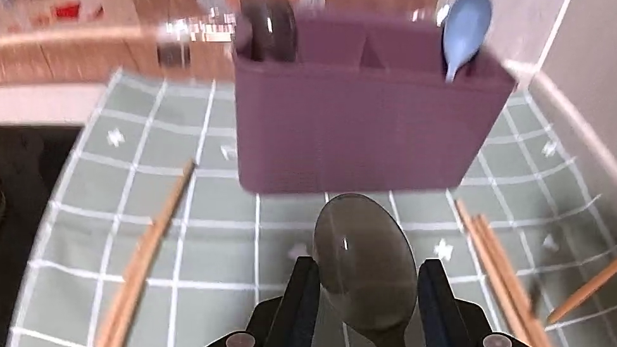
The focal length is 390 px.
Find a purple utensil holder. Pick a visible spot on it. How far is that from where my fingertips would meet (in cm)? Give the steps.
Where the fingertips would meet: pixel (366, 267), depth: about 13.1 cm
Purple utensil holder: pixel (366, 114), depth: about 23.7 cm
Forward = object depth - fingertip depth = 23.7 - 13.1 = 10.6 cm
Right of the fingertips: about 0.0 cm
Down from the fingertips: about -6.6 cm
Straight-line distance = sqrt(forward^2 + right^2 + down^2) = sqrt(10.6^2 + 0.0^2 + (-6.6)^2) = 12.5 cm
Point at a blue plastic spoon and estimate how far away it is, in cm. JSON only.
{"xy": [465, 28], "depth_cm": 28.3}
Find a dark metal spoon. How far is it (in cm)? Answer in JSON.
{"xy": [264, 2], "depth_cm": 23.5}
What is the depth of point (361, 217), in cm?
14.3
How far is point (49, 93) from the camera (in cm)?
29.3
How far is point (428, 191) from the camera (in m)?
0.310
